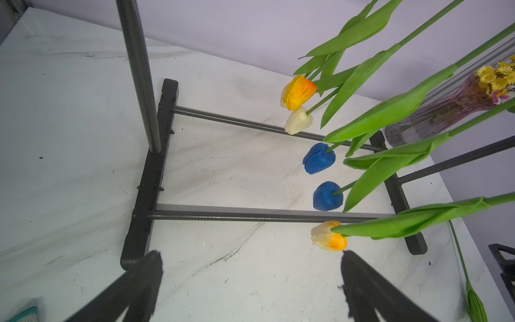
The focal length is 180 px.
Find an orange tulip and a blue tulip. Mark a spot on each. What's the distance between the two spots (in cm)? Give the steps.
Orange tulip: pixel (299, 91), depth ≈ 24.2 cm
Blue tulip: pixel (326, 201), depth ≈ 24.6 cm
Difference in the image plane ≈ 14.5 cm
Depth difference = 24.6 - 24.2 = 0.4 cm
Distance = sqrt(difference in the image plane^2 + depth difference^2) = sqrt(14.5^2 + 0.4^2) = 14.5 cm
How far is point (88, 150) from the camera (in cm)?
28.5
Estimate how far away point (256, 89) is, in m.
0.47
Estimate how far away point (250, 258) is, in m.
0.30
